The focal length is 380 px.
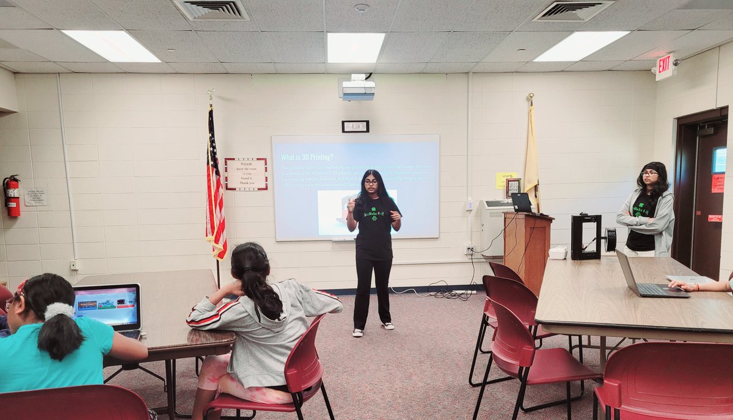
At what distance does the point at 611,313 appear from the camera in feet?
5.45

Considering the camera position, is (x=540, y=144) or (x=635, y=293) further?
(x=540, y=144)

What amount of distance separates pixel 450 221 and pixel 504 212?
2.18 feet

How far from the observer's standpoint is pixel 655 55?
166 inches

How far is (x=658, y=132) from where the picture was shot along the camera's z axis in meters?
4.78

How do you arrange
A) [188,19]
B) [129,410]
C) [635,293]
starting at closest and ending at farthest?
[129,410] < [635,293] < [188,19]

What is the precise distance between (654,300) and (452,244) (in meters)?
3.06

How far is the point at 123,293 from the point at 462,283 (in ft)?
13.2

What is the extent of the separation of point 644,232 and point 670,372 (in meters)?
2.50

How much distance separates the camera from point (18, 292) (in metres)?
1.43

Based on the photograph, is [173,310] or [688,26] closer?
[173,310]

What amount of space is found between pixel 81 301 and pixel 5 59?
3779 mm

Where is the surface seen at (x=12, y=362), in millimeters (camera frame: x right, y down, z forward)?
(-1117, 483, 1200)

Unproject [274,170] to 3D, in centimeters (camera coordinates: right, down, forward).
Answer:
(-112, -48, 464)

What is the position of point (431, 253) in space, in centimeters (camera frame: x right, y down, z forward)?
(83, 56, 488)

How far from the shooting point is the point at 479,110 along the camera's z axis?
15.7ft

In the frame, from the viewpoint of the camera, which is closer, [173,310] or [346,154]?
[173,310]

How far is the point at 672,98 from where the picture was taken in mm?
4555

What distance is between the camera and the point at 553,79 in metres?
4.78

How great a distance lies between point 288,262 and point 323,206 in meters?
0.83

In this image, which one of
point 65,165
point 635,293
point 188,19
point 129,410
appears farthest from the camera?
point 65,165

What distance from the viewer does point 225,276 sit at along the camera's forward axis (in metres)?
4.76

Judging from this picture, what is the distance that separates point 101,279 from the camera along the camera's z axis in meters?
2.82
